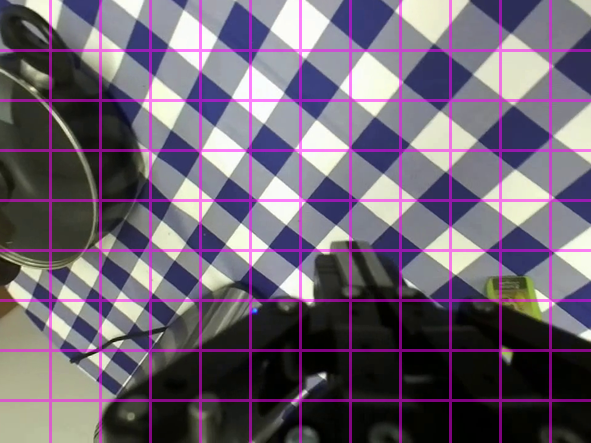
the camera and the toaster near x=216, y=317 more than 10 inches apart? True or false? true
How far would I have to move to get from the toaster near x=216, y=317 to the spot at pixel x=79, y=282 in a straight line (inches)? ~11 inches
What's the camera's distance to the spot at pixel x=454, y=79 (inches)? ~16 inches
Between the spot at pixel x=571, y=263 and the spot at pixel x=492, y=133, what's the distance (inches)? ~6 inches
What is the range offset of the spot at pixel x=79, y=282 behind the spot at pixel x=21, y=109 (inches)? ~9 inches
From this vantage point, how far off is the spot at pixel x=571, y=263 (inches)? ~18 inches
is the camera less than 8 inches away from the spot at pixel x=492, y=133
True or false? false
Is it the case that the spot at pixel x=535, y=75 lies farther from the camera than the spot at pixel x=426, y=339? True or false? true
